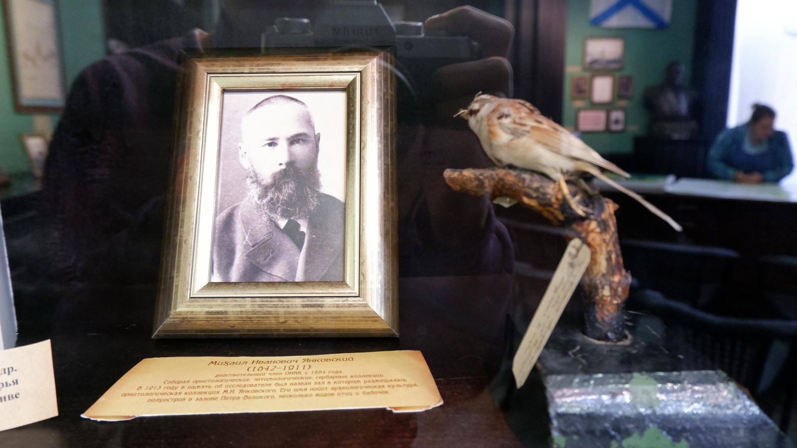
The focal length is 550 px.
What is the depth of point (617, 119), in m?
4.71
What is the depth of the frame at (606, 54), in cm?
464.5
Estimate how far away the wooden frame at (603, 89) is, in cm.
468.6
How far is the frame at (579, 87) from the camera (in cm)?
468.4
